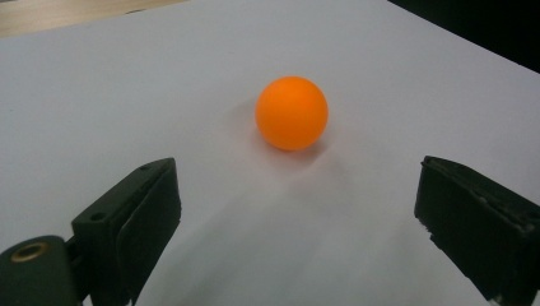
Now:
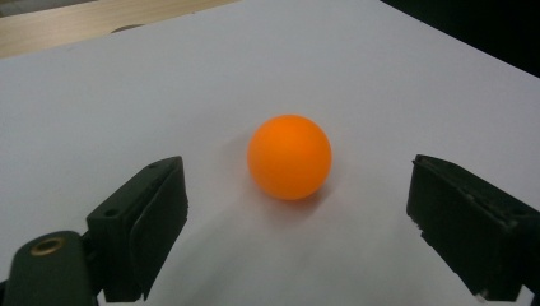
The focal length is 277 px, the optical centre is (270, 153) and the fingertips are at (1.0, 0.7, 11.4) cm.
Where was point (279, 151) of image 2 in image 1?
[283, 105]
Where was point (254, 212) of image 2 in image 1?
[260, 163]
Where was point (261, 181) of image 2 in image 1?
[267, 134]
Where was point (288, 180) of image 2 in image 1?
[291, 130]
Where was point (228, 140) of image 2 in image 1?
[235, 107]
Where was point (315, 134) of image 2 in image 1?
[313, 92]
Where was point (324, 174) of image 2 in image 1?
[322, 126]
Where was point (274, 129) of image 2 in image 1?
[278, 88]
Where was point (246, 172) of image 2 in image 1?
[253, 129]
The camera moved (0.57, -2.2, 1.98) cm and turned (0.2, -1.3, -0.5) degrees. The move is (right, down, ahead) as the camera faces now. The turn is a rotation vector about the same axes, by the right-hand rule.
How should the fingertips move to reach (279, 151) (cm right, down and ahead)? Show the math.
Same point in image 1: (283, 105)
Lens distortion: small
Corrected for the turn = (283, 105) rotated by (-0.2, 1.3, 0.5) degrees = (290, 106)
Disparity in y = 106 - 151 = -45 px
Pixels from centre = 106 - 153 = -47 px
Depth = (focal length * move down - pixels from centre * move ahead) / disparity = (277 * (-2.2) - (-47) * 1.98) / (-45) = (-609.4 - (-93.06)) / (-45) = -516.34 / (-45) = 11.5 cm
Right of the camera = (x - centre x) * depth / focal length = (279 - 270) * 11.5 / 277 = 0.4 cm
Down from the camera = (y - centre y) * depth / focal length = (151 - 153) * 11.5 / 277 = -0.1 cm
From the fingertips = (right, down, depth) - fingertips = (0.4, -0.1, 11.5) - (1.0, 0.7, 11.4) = (-0.6, -0.8, 0.1) cm
Between the fingers? yes
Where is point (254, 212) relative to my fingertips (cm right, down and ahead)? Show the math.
Same point in image 1: (260, 163)
Lens distortion: small
Corrected for the turn = (260, 163) rotated by (-0.2, 1.3, 0.5) degrees = (266, 164)
Disparity in y = 164 - 212 = -48 px
Pixels from centre = 164 - 153 = 11 px
Depth = (focal length * move down - pixels from centre * move ahead) / disparity = (277 * (-2.2) - 11 * 1.98) / (-48) = (-609.4 - 21.78) / (-48) = -631.18 / (-48) = 13.1 cm
Right of the camera = (x - centre x) * depth / focal length = (254 - 270) * 13.1 / 277 = -0.8 cm
Down from the camera = (y - centre y) * depth / focal length = (212 - 153) * 13.1 / 277 = 2.8 cm
From the fingertips = (right, down, depth) - fingertips = (-0.8, 2.8, 13.1) - (1.0, 0.7, 11.4) = (-1.8, 2.1, 1.7) cm
Between the fingers? no
